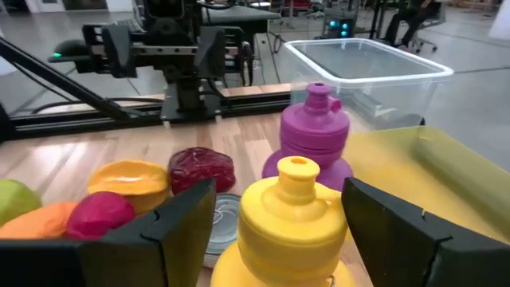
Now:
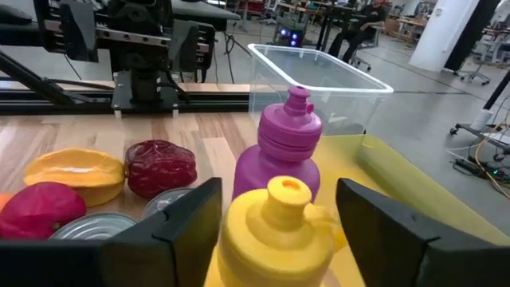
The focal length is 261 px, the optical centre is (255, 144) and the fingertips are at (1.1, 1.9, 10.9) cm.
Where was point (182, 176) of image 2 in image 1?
[220, 181]
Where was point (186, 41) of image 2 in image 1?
[213, 47]
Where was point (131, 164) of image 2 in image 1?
[172, 172]
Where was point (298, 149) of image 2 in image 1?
[322, 151]
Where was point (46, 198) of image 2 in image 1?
[101, 206]
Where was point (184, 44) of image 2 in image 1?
[211, 49]
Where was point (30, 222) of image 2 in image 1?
[89, 228]
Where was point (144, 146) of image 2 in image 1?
[184, 154]
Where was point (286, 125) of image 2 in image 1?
[306, 127]
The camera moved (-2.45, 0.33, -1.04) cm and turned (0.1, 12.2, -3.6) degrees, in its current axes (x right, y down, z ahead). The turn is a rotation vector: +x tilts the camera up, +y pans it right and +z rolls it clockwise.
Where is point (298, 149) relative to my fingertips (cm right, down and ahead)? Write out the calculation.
In image 1: (322, 151)
Lens distortion: small
With the camera's turn undone = (322, 151) rotated by (-0.1, -12.2, 3.6) degrees = (264, 154)
Parallax in x = 264 - 298 = -34 px
Pixels from centre = 264 - 255 = 9 px
Depth = (focal length * move right - pixels from centre * move ahead) / parallax = (261 * (-2.45) - 9 * (-1.04)) / (-34) = (-639.45 - (-9.36)) / (-34) = -630.09 / (-34) = 18.5 cm
Right of the camera = (x - centre x) * depth / focal length = (298 - 255) * 18.5 / 261 = 3.0 cm
Down from the camera = (y - centre y) * depth / focal length = (149 - 144) * 18.5 / 261 = 0.4 cm
From the fingertips = (right, down, depth) - fingertips = (3.0, 0.4, 18.5) - (1.1, 1.9, 10.9) = (1.9, -1.5, 7.6) cm
Is that point where the fingertips would close? no
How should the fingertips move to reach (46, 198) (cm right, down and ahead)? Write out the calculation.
In image 1: (101, 206)
Lens distortion: small
With the camera's turn undone = (101, 206) rotated by (-0.1, -12.2, 3.6) degrees = (9, 204)
Parallax in x = 9 - 46 = -37 px
Pixels from centre = 9 - 255 = -246 px
Depth = (focal length * move right - pixels from centre * move ahead) / parallax = (261 * (-2.45) - (-246) * (-1.04)) / (-37) = (-639.45 - 255.84) / (-37) = -895.29 / (-37) = 24.2 cm
Right of the camera ~ -19.6 cm
Down from the camera ~ 5.1 cm
From the fingertips = (right, down, depth) - fingertips = (-19.6, 5.1, 24.2) - (1.1, 1.9, 10.9) = (-20.7, 3.2, 13.3) cm
Is that point where the fingertips would close? no
